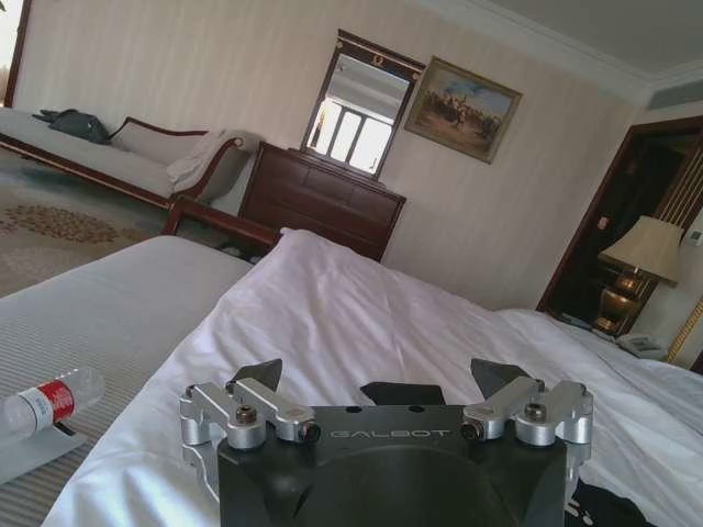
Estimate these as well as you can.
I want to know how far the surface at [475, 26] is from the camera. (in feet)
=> 11.1ft
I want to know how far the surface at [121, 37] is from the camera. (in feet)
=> 11.1ft
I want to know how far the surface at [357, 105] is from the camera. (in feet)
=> 11.5ft
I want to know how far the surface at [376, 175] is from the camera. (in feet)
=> 11.8ft
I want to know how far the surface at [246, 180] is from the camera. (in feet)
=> 11.7ft
